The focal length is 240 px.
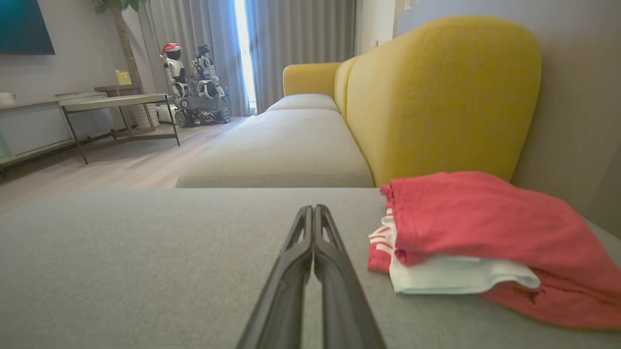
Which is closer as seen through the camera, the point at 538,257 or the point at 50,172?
the point at 538,257

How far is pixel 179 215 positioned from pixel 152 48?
13.413 feet

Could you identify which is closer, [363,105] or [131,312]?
[131,312]

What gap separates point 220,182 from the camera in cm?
63.8

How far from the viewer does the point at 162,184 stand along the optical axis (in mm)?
1436

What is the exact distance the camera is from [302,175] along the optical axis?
63.2cm

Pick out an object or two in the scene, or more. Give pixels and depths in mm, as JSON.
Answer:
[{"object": "yellow backrest", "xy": [436, 92], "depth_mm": 483}, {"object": "low table", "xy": [117, 103], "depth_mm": 1802}]

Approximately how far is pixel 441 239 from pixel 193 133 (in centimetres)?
300.8

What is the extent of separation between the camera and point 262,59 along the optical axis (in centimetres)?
340.0

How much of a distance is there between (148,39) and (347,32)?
2.743 meters

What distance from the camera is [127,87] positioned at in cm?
255.3

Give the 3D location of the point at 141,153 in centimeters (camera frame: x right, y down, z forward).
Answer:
(-149.1, -35.6, 207.8)

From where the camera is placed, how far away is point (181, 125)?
3.141 meters

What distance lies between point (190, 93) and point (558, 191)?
3769 mm

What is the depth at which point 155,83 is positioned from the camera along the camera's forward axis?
3.408m

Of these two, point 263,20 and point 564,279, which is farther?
point 263,20

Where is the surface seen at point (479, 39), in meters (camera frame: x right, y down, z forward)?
(0.325, -0.297, 0.446)

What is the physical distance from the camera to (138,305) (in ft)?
0.716
